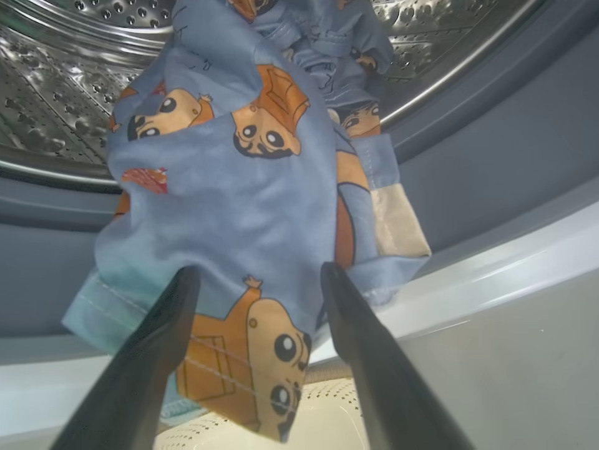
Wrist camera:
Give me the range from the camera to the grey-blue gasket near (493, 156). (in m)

About 0.142 meters.

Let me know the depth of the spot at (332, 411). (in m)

About 0.396 meters.

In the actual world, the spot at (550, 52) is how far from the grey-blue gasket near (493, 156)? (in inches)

About 2.0 inches.

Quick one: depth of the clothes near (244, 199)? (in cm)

About 11.5 centimeters.

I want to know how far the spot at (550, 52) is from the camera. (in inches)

About 5.3 inches.

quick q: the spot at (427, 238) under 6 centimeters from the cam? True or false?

False.

